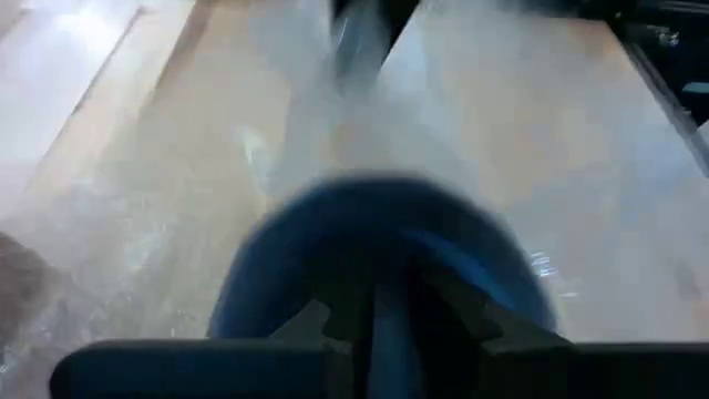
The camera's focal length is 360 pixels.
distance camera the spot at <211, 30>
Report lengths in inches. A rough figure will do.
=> 13in
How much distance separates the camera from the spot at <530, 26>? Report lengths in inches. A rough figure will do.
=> 15in
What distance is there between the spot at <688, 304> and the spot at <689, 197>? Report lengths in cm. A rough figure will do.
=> 9cm
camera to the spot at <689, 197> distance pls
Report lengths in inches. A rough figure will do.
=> 11in
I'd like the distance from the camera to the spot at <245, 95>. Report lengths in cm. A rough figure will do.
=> 28cm
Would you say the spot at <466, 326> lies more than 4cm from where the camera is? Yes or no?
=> Yes
